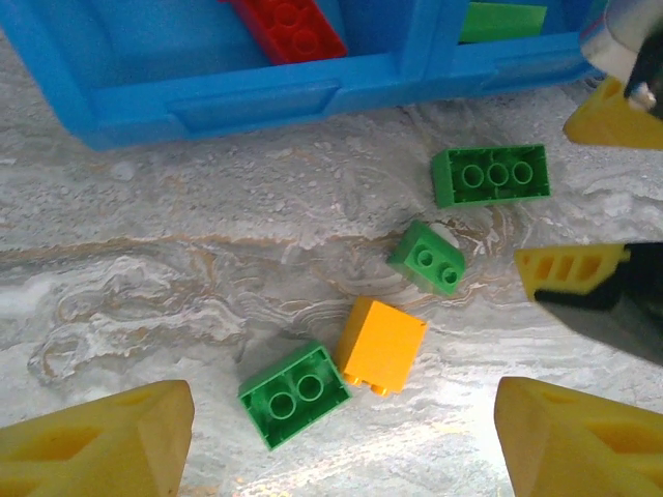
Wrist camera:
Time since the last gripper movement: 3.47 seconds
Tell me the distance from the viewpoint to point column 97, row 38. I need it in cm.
approx. 19.0 centimeters
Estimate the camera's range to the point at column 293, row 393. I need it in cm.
approx. 21.0 centimeters
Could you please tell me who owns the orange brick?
I can't tell from the photo.
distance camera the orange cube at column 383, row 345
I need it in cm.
approx. 20.1 centimeters
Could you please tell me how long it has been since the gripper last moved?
It has been 3.47 seconds since the gripper last moved.
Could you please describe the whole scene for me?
Three green toy bricks and one orange brick lie on a grey, marble-patterned surface. Above them is a blue bin with a red brick and a green piece inside, and yellow gripper fingers reach in from the edges of the view.
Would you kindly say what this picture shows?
It shows some toy bricks on a marbled surface beside a blue bin, with yellow gripper fingers in view.
